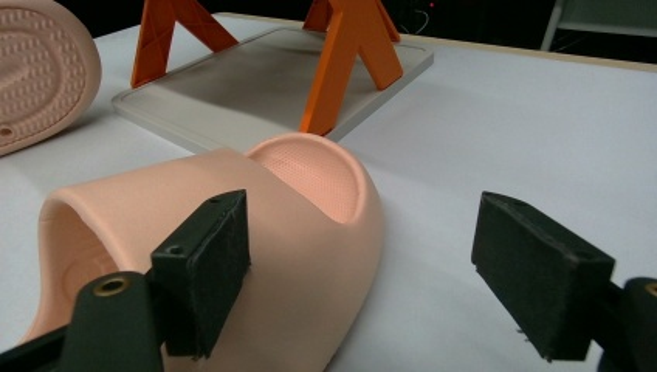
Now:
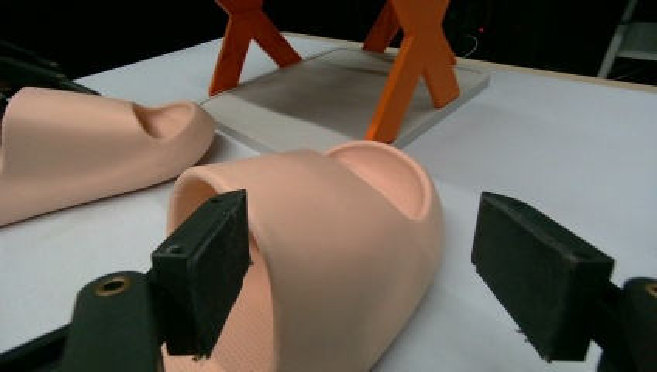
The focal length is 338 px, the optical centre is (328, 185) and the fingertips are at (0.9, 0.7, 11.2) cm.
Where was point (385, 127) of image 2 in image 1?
[320, 115]
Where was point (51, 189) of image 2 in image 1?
out of view
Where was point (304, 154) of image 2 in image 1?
[217, 156]
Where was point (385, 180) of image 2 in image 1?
[319, 176]
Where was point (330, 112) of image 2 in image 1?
[266, 100]
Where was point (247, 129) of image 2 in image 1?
[172, 124]
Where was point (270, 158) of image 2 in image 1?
[166, 168]
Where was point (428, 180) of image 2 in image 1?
[364, 175]
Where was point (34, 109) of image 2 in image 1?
out of view
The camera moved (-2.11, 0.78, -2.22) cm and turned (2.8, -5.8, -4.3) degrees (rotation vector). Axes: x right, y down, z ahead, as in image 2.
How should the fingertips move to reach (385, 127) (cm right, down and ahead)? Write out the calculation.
In image 1: (320, 115)
Lens distortion: small
Without the rotation = (320, 115) rotated by (-2.8, 5.8, 4.3) degrees = (359, 133)
Shift in x = 359 − 385 = -26 px
Pixels from centre = 359 − 328 = 31 px
Depth = (focal length × move right − pixels from centre × move ahead) ÷ shift = (338 × (-2.11) − 31 × (-2.22)) ÷ (-26) = (-713.18 − (-68.82)) ÷ (-26) = -644.36 ÷ (-26) = 24.8 cm
Right of the camera = (x − centre x) × depth ÷ focal length = (385 − 328) × 24.8 ÷ 338 = 4.2 cm
Down from the camera = (y − centre y) × depth ÷ focal length = (127 − 185) × 24.8 ÷ 338 = -4.3 cm
Offset = (right, down, depth) − fingertips = (4.2, -4.3, 24.8) − (0.9, 0.7, 11.2) = (3.3, -5.0, 13.6) cm
Between the fingers? no
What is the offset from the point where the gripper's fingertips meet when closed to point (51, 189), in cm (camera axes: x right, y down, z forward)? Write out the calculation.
In image 1: out of view, so can't triangulate
Depth by eye ≈ 24.4 cm
Right of the camera ≈ -20.2 cm
Down from the camera ≈ 0.3 cm
Offset = (right, down, depth) − fingertips = (-20.2, 0.3, 24.4) − (0.9, 0.7, 11.2) = (-21.1, -0.4, 13.2) cm
Between the fingers? no
